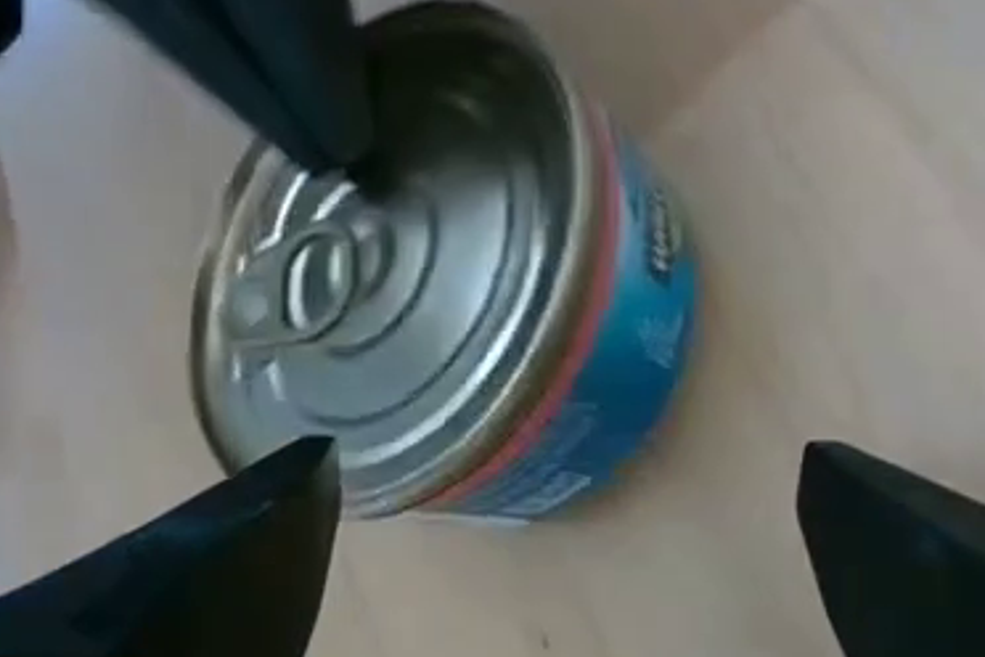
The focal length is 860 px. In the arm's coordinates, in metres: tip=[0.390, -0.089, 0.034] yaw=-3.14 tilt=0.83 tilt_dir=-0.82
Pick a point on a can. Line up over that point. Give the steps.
Can: pixel (435, 292)
Spot straight below the gripper: (713, 489)
Offset right in the image ~ -0.022 m
Offset up in the image ~ 0.028 m
Image right, in the arm's axes = (cos(yaw), sin(yaw)) = (cos(-3.14), sin(-3.14)) = (-1.000, -0.002)
Image up, in the arm's axes = (-sin(yaw), cos(yaw)) = (0.002, -1.000)
Move = offset right * image right + offset up * image up = -0.022 * (-1.000, -0.002) + 0.028 * (0.002, -1.000) = (0.022, -0.028) m
Goal = tip + move = (0.390, -0.089) + (0.022, -0.028) = (0.412, -0.117) m
Distance to move = sqrt(0.022**2 + (-0.028)**2) = 0.036 m
Lined up already (within 0.02 m)? 0.036 >= 0.02, so no
